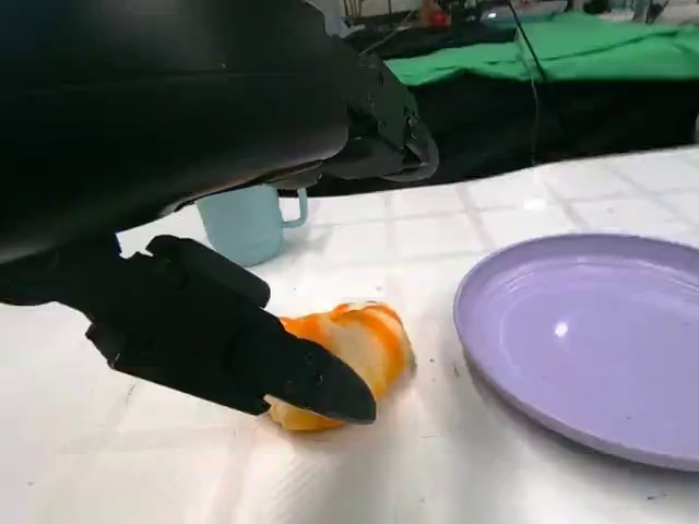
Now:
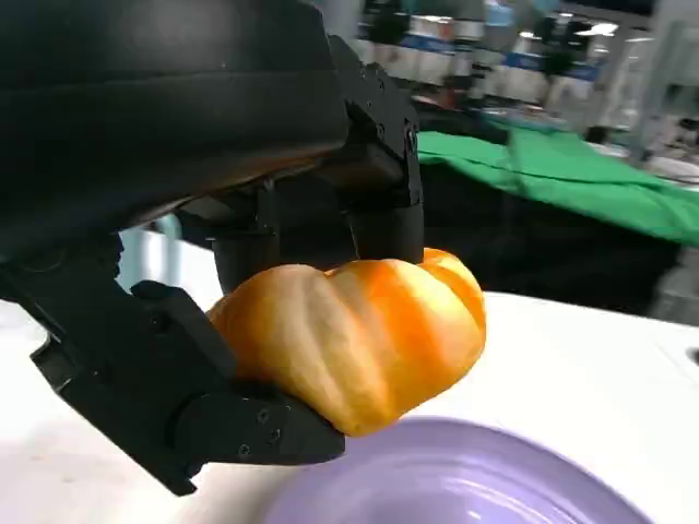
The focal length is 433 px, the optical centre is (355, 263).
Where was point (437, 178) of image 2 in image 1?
[465, 88]
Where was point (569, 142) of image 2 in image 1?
[574, 20]
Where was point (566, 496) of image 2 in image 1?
[650, 262]
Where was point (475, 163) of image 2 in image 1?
[496, 63]
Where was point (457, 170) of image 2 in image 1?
[481, 75]
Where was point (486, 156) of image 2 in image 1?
[503, 55]
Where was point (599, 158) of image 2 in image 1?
[607, 25]
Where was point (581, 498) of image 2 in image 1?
[662, 259]
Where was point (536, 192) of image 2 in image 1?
[559, 73]
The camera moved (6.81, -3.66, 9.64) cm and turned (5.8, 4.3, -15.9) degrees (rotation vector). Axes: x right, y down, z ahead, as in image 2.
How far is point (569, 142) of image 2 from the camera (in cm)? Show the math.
In image 1: (574, 20)
Lens distortion: small
Corrected for the turn = (574, 20) rotated by (-5.8, -4.3, 15.9) degrees = (574, 140)
Parallax in x = 574 - 569 = 5 px, too small to triangulate
Depth by eye ≈ 114.0 cm
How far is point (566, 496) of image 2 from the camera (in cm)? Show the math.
In image 1: (650, 262)
Lens distortion: small
Corrected for the turn = (650, 262) rotated by (-5.8, -4.3, 15.9) degrees = (592, 379)
Parallax in y = 379 - 496 = -117 px
Pixels from centre = 379 - 263 = 116 px
Depth = (focal length × move down - pixels from centre × move ahead) / parallax = (433 × (-3.66) - 116 × 9.64) / (-117) = (-1584.78 - 1118.24) / (-117) = -2703.02 / (-117) = 23.1 cm
